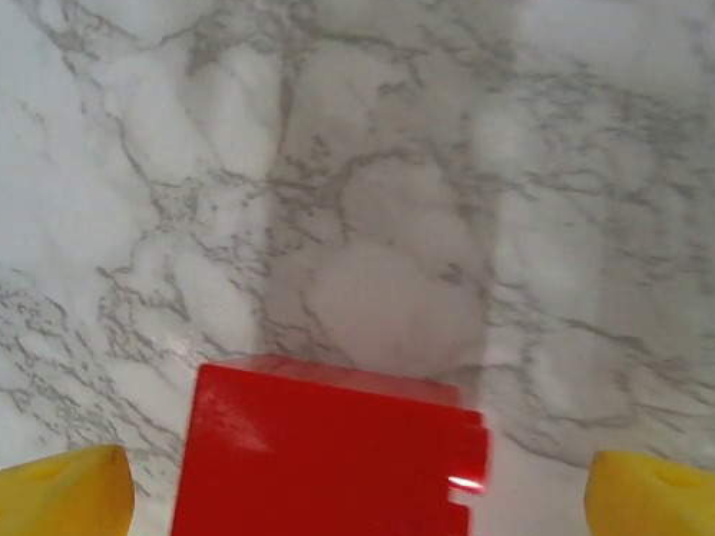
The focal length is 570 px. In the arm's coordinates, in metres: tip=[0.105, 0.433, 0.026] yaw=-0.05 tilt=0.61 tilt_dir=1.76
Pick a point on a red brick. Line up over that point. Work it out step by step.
Red brick: pixel (328, 479)
Where the gripper would land: (360, 478)
Offset right in the image ≈ -0.001 m
Offset up in the image ≈ 0.004 m
Image right, in the arm's axes = (cos(yaw), sin(yaw)) = (cos(-0.05), sin(-0.05)) = (0.999, -0.050)
Image up, in the arm's axes = (-sin(yaw), cos(yaw)) = (0.050, 0.999)
Move = offset right * image right + offset up * image up = -0.001 * (0.999, -0.050) + 0.004 * (0.050, 0.999) = (-0.001, 0.004) m
Goal = tip + move = (0.105, 0.433) + (-0.001, 0.004) = (0.104, 0.437) m
Distance to move = sqrt((-0.001)^2 + 0.004^2) = 0.004 m
Lined up already (within 0.02 m)? 0.004 < 0.02, so yes
